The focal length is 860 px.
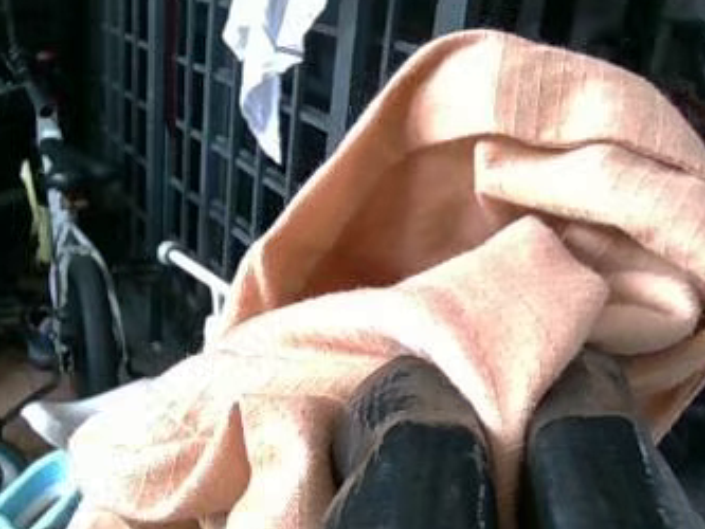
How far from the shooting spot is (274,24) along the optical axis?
1106 millimetres

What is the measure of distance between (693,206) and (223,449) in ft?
0.205

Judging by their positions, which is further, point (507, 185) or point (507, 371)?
point (507, 185)

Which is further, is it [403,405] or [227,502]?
[227,502]

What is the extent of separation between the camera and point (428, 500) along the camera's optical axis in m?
0.062

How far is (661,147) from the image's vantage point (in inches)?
4.08

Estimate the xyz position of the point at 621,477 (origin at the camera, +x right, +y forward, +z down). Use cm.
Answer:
(2.1, 6.4, 1.6)

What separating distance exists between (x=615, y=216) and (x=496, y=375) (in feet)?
0.109

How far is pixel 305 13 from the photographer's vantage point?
3.792 ft

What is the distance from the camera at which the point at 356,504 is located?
0.064 metres

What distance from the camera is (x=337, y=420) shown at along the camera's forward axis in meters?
0.089

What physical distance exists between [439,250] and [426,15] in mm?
1058

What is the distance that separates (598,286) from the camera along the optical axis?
9.1 cm

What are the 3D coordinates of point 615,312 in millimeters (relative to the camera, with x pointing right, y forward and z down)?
(31, 99, 6)

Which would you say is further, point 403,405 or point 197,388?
point 197,388

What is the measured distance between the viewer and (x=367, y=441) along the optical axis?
0.076 meters

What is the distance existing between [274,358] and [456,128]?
0.128ft
